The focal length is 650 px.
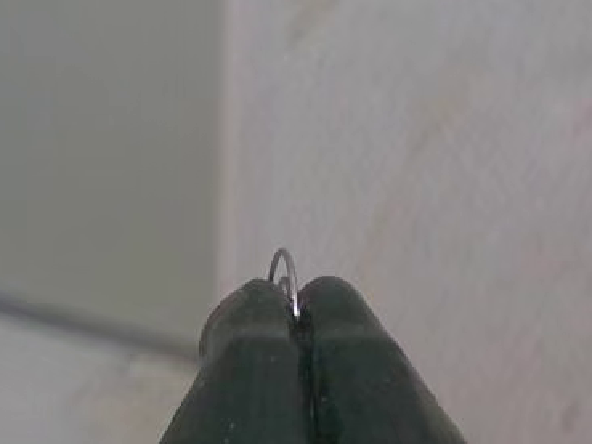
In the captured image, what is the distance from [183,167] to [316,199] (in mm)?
42

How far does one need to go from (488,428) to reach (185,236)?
4.15 inches

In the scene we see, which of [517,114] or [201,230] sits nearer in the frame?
[517,114]

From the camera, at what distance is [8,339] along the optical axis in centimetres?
25.0

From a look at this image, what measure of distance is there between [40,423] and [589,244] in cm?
21.3

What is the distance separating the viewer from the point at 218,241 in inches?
7.86

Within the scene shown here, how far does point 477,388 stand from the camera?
0.609 feet

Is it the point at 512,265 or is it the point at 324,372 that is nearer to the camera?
the point at 324,372

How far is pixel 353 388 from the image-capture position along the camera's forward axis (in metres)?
0.067

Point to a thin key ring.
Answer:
[283,265]

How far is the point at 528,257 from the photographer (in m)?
0.171

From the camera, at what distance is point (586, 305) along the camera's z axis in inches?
6.67

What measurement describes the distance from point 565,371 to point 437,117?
74 millimetres

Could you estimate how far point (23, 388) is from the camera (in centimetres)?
25.6

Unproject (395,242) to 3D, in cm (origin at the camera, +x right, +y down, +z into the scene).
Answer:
(2.7, 0.6, 18.2)

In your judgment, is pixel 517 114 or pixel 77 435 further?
pixel 77 435

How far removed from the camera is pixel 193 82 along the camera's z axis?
0.617ft

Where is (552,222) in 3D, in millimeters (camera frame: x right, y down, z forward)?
(62, 0, 167)
